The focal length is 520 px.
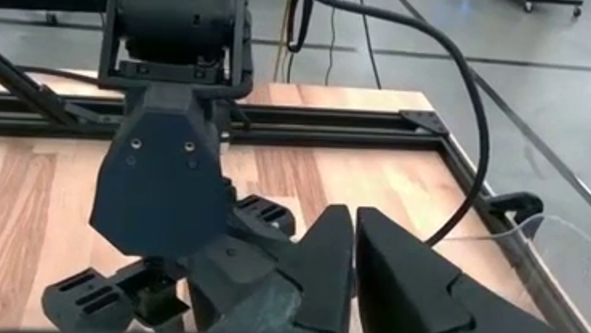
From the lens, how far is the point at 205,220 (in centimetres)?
24.4

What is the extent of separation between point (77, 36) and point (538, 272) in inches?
107.95

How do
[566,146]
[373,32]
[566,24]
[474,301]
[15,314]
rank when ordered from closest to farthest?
1. [474,301]
2. [15,314]
3. [566,146]
4. [373,32]
5. [566,24]

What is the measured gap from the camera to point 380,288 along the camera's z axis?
0.274 ft

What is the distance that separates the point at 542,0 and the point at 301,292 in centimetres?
533.0

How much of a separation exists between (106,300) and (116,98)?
17.46 inches

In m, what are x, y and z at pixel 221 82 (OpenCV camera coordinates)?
(-0.041, -0.047, 0.286)

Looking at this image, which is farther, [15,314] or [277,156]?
[277,156]

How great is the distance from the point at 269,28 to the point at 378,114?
2440 millimetres

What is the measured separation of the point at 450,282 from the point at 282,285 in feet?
0.075

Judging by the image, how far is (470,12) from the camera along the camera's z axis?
14.126ft

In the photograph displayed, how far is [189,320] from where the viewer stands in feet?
1.158

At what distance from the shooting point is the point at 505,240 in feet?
1.990

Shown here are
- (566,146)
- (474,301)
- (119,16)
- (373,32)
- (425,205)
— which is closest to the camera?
(474,301)

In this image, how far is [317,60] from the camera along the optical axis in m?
3.021

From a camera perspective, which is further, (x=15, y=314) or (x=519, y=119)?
(x=519, y=119)

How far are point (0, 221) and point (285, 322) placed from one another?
54.2 centimetres

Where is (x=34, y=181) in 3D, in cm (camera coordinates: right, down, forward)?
(-28.5, 1.6, 57.2)

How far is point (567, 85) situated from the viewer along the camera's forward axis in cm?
335.7

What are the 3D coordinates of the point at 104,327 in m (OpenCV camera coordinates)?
(-0.109, 0.092, 0.304)

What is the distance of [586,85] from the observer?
341.0cm

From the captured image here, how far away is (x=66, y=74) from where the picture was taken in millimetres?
744

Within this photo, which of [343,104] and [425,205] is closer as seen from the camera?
[425,205]
